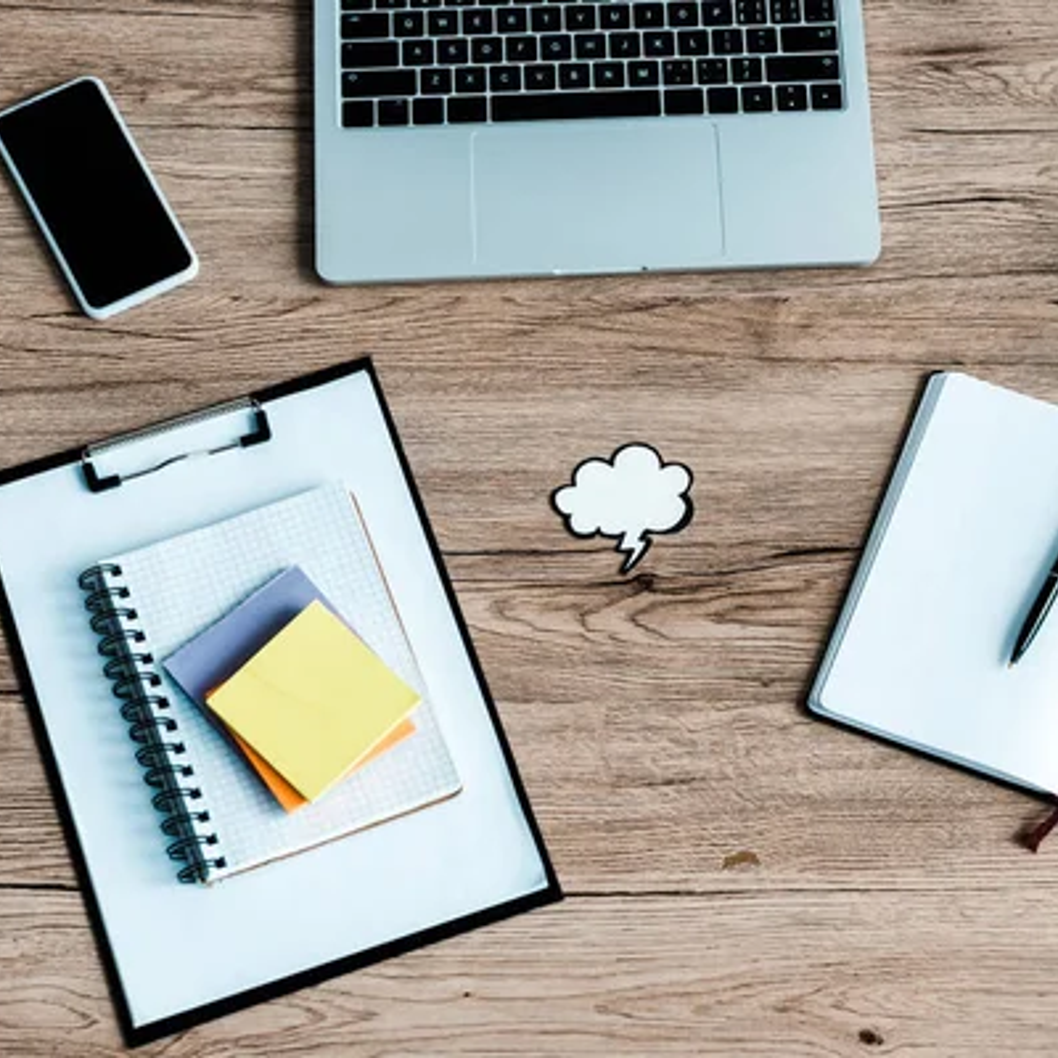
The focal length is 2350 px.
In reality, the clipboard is 0.23 m wide.
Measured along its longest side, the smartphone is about 0.13 m.
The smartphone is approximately 0.07 m in width.
